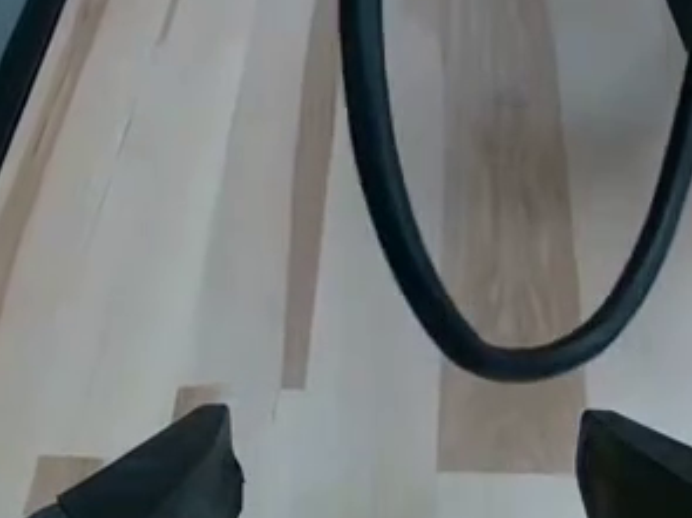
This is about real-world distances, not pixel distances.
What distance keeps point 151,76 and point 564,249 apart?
7.67 inches

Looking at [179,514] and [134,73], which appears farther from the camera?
[134,73]

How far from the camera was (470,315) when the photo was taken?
258 mm

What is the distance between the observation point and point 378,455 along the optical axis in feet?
0.77

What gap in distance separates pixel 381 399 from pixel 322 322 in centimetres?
3.6

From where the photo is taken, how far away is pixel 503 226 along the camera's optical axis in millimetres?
277

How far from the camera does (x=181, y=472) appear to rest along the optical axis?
81mm

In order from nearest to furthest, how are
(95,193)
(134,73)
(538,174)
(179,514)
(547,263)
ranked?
(179,514) → (547,263) → (538,174) → (95,193) → (134,73)

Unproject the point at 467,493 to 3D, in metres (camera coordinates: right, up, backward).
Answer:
(0.036, -0.070, -0.225)

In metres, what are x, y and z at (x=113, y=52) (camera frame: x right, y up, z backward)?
(-0.106, 0.094, -0.355)

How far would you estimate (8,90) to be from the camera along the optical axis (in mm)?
349

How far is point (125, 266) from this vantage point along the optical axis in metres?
0.29

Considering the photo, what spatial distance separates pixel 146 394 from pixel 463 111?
0.537 ft

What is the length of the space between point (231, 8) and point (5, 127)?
115 millimetres

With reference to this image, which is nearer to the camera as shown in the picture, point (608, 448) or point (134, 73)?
point (608, 448)

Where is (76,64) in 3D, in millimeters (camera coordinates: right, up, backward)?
(-123, 89, -354)

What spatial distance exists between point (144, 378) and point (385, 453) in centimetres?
8.8

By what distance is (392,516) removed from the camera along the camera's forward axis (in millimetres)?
223

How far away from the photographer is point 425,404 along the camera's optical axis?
242mm

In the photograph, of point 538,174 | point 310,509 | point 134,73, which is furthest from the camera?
point 134,73

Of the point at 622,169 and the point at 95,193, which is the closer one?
the point at 622,169

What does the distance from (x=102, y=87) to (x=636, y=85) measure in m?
0.23

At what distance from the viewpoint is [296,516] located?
22.7 centimetres
